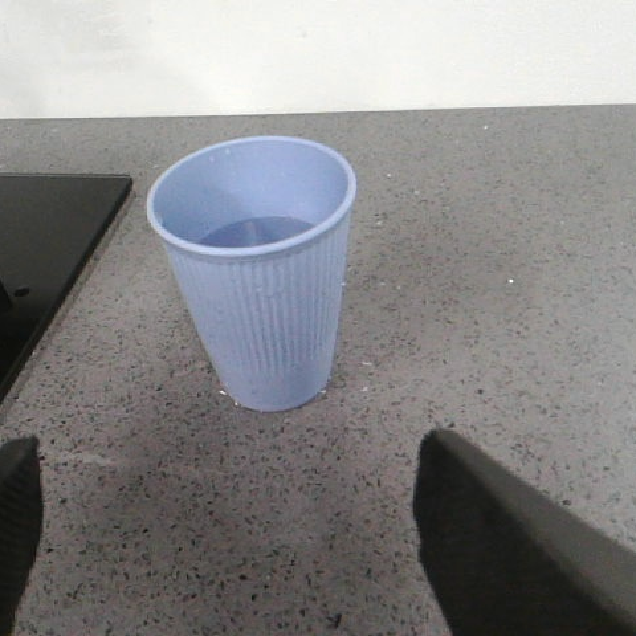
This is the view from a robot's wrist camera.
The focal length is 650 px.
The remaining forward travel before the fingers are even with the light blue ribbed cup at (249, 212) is 178 mm.
